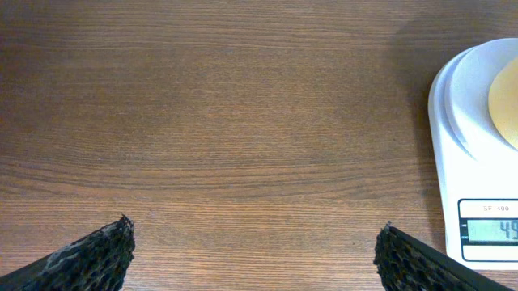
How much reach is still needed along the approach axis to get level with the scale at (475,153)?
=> 14.3 cm
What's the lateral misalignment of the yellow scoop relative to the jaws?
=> right 20.5 cm
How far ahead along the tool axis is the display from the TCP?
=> 10.8 cm
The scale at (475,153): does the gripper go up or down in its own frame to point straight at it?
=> down
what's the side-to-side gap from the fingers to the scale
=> right 20.1 cm
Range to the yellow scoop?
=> 21.9 cm
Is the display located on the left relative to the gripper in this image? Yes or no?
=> no
